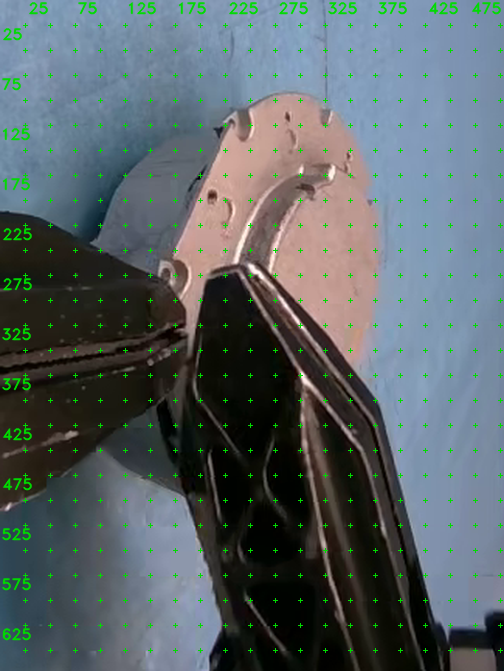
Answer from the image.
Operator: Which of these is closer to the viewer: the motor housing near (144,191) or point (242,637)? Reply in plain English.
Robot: Should be point (242,637).
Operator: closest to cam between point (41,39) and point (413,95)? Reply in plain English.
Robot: Should be point (41,39).
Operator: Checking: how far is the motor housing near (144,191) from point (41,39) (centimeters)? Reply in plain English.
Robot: 3.7 cm
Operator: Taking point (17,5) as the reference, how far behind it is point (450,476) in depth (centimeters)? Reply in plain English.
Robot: Estimated 33.3 cm.
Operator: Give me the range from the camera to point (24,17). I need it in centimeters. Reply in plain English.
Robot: It's about 11.1 cm away.
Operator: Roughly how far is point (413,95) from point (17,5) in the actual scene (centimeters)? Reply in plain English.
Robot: About 21.9 cm.
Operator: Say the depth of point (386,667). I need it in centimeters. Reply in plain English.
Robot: I'd estimate 9.1 cm.
